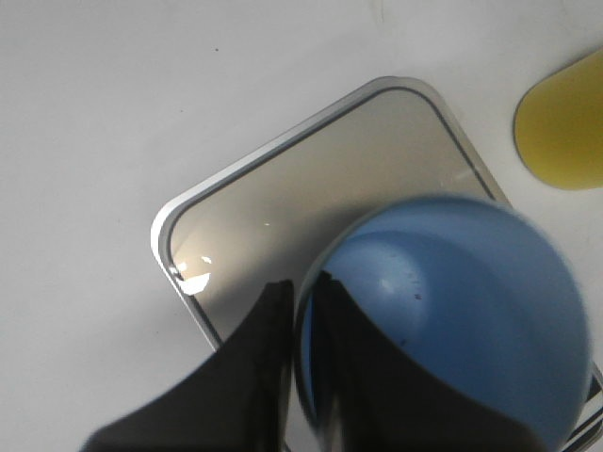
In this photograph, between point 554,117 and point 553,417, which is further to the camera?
point 554,117

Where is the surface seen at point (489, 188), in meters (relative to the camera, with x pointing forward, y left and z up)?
(0.205, -0.083, 0.007)

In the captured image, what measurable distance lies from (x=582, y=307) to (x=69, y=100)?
0.227m

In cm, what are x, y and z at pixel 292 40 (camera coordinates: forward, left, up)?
(23.6, 0.5, 8.4)

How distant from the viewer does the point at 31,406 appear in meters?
0.210

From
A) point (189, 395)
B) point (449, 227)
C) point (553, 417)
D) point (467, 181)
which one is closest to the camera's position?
point (189, 395)

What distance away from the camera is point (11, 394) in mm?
209

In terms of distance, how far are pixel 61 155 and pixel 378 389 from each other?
20.1 centimetres

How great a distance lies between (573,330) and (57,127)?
0.740 ft

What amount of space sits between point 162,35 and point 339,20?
8.9 centimetres

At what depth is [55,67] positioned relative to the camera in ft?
0.727

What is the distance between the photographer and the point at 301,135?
0.654 feet

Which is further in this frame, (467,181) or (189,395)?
(467,181)

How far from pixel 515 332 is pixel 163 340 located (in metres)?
0.152

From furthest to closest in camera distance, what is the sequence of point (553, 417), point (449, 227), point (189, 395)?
point (449, 227), point (553, 417), point (189, 395)

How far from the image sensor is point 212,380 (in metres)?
0.072

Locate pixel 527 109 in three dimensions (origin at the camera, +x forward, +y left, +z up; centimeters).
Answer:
(23.7, -11.4, 4.9)

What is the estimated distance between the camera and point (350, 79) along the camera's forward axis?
237 mm

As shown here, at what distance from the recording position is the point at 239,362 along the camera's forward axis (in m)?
0.079

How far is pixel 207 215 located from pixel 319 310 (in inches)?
3.85

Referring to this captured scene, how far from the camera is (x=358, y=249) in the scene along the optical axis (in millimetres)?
194

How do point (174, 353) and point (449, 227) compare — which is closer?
point (449, 227)

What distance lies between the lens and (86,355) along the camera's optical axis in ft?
0.703
